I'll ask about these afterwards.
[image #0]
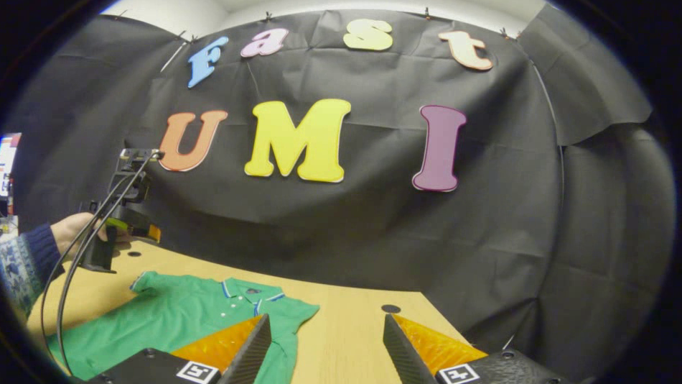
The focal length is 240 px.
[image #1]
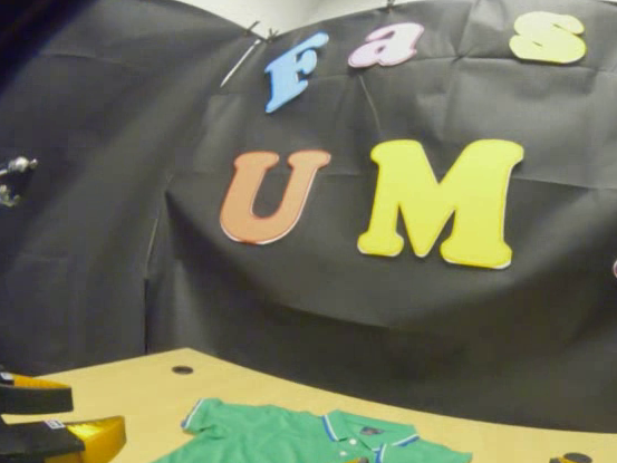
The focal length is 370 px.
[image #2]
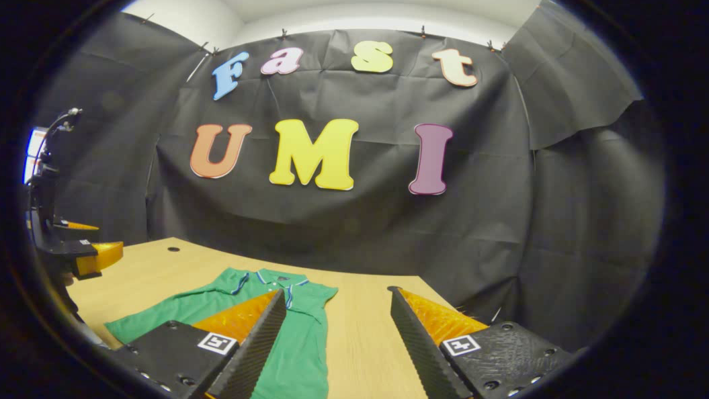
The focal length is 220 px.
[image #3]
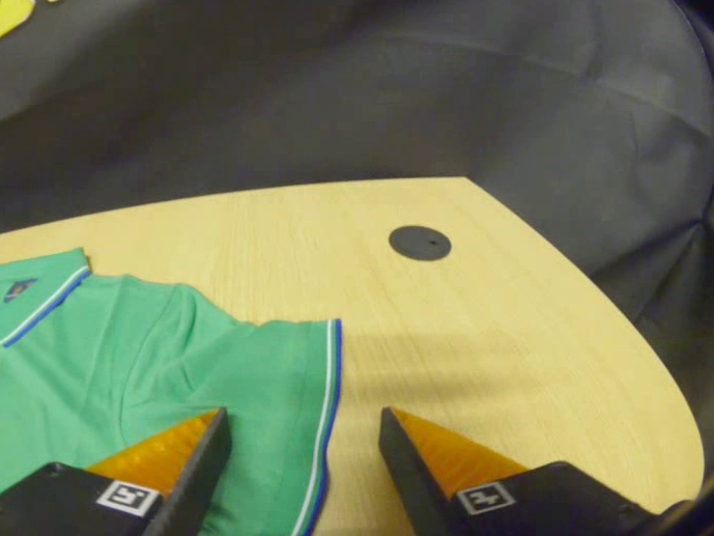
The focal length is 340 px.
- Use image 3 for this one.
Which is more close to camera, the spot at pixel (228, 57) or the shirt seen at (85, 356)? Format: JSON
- {"value": "shirt seen at (85, 356)"}
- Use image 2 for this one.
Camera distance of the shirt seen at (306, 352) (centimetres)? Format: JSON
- {"value_cm": 30.2}
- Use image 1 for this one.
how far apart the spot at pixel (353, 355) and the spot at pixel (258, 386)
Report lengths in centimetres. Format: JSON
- {"value_cm": 24.9}
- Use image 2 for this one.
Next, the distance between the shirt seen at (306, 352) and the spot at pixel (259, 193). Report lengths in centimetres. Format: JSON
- {"value_cm": 72.5}
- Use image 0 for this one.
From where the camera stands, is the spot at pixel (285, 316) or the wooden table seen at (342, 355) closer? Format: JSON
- {"value": "wooden table seen at (342, 355)"}
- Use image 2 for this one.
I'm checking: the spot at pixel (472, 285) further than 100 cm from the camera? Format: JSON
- {"value": false}
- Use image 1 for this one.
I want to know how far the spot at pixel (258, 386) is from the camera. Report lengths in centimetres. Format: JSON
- {"value_cm": 77.0}
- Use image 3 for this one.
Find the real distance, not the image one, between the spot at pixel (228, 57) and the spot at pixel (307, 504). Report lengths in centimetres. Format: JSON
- {"value_cm": 41.8}
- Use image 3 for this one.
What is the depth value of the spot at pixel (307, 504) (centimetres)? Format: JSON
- {"value_cm": 10.5}
